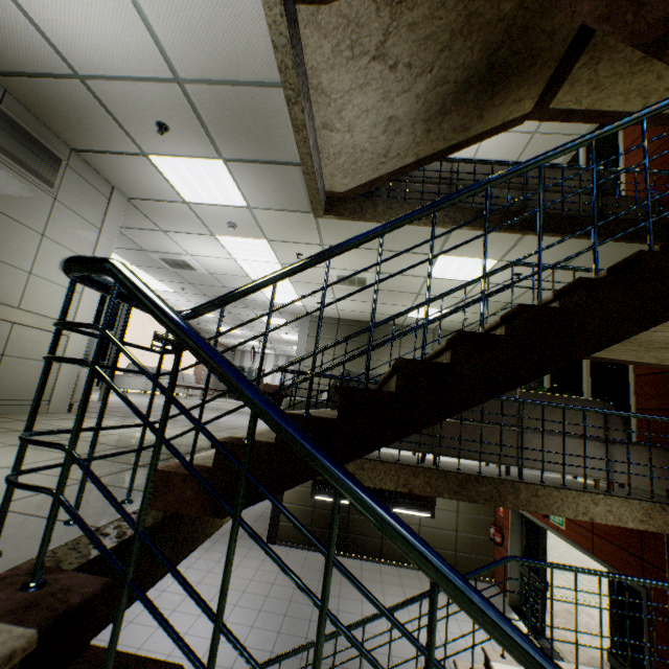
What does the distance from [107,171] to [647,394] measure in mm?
8195

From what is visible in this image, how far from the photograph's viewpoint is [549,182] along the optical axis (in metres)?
5.03

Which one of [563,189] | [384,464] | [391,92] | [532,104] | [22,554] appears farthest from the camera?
[563,189]

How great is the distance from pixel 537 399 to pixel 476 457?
1120 mm

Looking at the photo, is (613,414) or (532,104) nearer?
(613,414)

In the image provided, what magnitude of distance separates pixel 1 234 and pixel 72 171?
1268mm

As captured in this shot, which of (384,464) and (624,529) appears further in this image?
(624,529)

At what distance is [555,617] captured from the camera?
766 cm

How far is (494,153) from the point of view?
784 cm

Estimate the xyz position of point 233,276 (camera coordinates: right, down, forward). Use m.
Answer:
(-2.46, -1.42, 8.16)

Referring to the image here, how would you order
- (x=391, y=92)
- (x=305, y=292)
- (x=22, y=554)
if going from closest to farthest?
(x=22, y=554)
(x=391, y=92)
(x=305, y=292)

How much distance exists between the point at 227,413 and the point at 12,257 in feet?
12.4

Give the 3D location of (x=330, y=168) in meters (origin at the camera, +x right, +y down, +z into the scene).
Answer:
(-0.05, -2.11, 4.27)

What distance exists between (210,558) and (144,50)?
9697mm

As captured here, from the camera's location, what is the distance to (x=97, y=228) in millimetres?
4770

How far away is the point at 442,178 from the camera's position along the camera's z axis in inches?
199

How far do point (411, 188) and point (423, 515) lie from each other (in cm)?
851

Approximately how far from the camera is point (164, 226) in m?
6.00

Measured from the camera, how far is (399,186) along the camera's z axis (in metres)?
5.18

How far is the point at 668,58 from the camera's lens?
1.23 m

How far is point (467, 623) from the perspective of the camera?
7008mm

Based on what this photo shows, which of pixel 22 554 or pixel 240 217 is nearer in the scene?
pixel 22 554

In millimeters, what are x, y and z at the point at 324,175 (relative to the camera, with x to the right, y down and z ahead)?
(-131, -2096, 4398)
